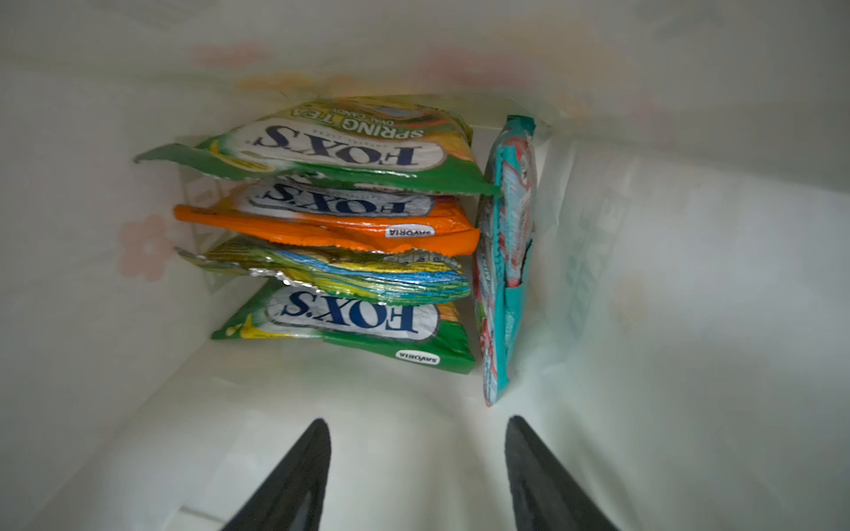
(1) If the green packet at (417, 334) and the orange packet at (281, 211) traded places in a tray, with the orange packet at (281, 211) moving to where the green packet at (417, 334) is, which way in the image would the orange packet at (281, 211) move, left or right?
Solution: Right
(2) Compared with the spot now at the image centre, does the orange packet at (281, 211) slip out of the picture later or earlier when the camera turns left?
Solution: Later
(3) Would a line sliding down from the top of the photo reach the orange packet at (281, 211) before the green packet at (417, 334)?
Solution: Yes
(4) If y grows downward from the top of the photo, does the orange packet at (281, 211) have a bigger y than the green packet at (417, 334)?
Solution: No
